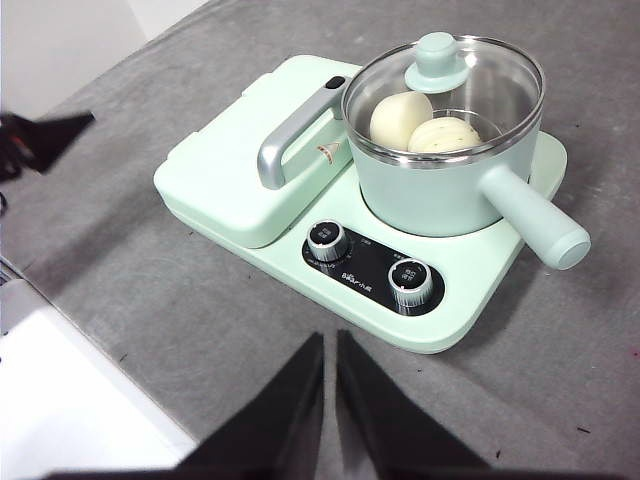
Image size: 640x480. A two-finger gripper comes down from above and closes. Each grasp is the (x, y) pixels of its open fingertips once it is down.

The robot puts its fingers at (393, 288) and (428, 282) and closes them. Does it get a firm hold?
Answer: No

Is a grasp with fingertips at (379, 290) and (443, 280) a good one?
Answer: Yes

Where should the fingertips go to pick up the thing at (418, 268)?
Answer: [[376, 289], [447, 282]]

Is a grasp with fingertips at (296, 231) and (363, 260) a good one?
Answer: Yes

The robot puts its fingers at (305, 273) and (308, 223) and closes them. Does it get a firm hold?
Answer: No

